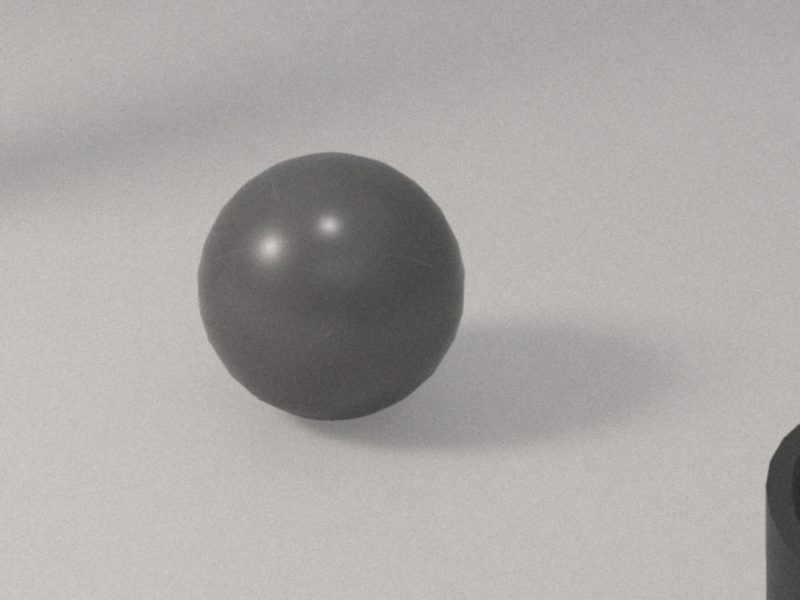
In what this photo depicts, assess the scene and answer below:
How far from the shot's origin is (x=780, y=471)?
22.1 centimetres

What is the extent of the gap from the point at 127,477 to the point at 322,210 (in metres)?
0.079

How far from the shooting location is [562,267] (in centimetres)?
54.1

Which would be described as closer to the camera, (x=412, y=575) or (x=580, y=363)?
(x=412, y=575)

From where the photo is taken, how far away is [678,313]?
0.512 m

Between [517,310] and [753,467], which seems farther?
[517,310]

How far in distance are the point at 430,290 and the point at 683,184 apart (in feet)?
0.689

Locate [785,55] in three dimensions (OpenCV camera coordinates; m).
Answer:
(0.162, -0.103, 0.748)

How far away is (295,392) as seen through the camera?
1.391 feet

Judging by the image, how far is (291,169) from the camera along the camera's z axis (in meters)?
0.428

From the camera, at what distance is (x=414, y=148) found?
0.636 m

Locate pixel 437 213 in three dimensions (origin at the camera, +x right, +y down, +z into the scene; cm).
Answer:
(0.9, -2.1, 43.4)

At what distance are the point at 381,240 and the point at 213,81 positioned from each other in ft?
1.000

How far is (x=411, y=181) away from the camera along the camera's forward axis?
0.437 meters

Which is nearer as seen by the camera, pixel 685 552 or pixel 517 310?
pixel 685 552

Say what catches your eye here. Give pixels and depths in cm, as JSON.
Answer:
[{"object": "ball", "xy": [331, 286], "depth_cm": 41.0}]

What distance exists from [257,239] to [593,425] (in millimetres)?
100

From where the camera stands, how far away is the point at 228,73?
712mm
